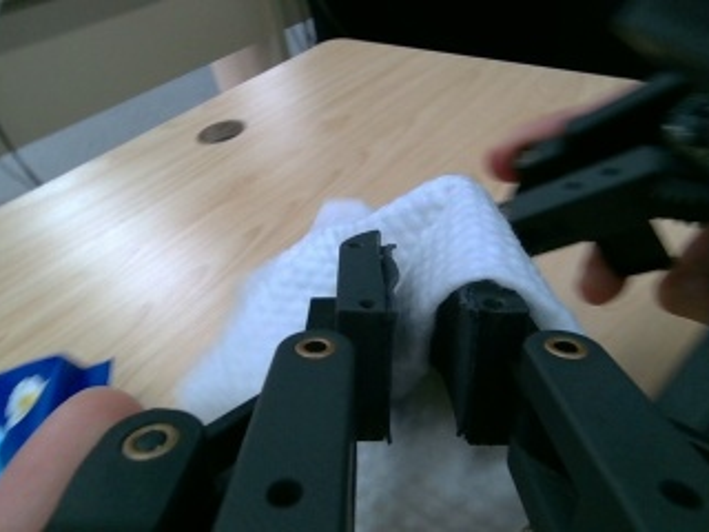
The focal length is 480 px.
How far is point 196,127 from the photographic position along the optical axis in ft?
1.643

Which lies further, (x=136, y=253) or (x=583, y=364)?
(x=136, y=253)

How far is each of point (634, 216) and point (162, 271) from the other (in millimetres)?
290

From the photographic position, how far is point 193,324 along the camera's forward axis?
11.36 inches

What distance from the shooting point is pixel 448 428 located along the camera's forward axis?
9.4 cm

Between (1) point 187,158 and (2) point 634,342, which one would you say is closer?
(2) point 634,342

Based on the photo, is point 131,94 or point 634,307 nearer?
point 634,307

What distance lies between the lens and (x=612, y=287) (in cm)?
15.4

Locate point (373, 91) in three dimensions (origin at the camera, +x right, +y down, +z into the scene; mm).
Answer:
(20, -180, 496)

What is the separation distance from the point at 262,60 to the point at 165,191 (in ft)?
5.300

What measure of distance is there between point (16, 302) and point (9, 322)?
0.020m

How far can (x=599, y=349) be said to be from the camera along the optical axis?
7.0 cm

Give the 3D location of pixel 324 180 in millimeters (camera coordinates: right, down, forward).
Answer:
(-23, -68, 384)

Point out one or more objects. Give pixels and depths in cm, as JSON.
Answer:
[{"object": "white wipe", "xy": [446, 236], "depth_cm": 10.4}]

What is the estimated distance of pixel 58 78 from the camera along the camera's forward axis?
4.484ft

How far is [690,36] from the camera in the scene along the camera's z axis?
0.276 feet

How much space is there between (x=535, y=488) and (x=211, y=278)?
28.0 centimetres

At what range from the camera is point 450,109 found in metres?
0.439
